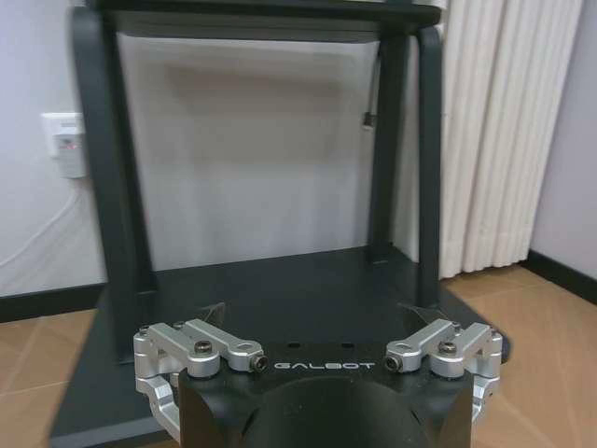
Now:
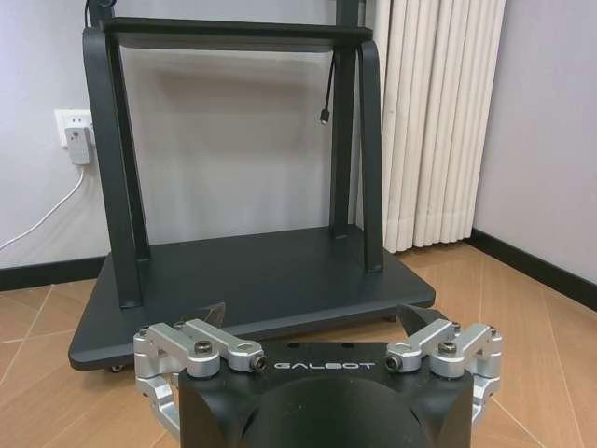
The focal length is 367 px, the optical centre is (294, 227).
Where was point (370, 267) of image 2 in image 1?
[425, 305]
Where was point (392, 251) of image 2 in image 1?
[440, 278]
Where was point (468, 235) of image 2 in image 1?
[524, 258]
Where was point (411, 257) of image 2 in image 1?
[461, 284]
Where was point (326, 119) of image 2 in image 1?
[370, 123]
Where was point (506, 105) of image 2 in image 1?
[581, 105]
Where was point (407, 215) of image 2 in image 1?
[457, 235]
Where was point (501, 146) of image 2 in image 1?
[571, 154]
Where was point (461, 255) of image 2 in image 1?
[516, 281]
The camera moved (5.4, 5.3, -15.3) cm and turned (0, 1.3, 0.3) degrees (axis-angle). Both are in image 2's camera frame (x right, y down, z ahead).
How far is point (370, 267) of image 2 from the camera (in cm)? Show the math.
Same point in image 1: (425, 305)
Lens distortion: small
Without the rotation = (425, 305) rotated by (0, -1.3, -0.3) degrees = (416, 304)
Disparity in x = 416 - 370 = 46 px
Pixels from centre = 416 - 294 = 122 px
Depth = (focal length × move right - pixels from centre × move ahead) / disparity = (367 × 5.4 - 122 × (-15.3)) / 46 = (1981.8 - (-1866.6)) / 46 = 3848.4 / 46 = 83.7 cm
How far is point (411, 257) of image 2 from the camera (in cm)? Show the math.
Same point in image 1: (461, 284)
Lens distortion: small
Without the rotation = (461, 284) rotated by (0, -1.3, -0.3) degrees = (451, 283)
Disparity in x = 451 - 411 = 40 px
Pixels from centre = 451 - 294 = 157 px
Depth = (focal length × move right - pixels from centre × move ahead) / disparity = (367 × 5.4 - 157 × (-15.3)) / 40 = (1981.8 - (-2402.1)) / 40 = 4383.9 / 40 = 109.6 cm
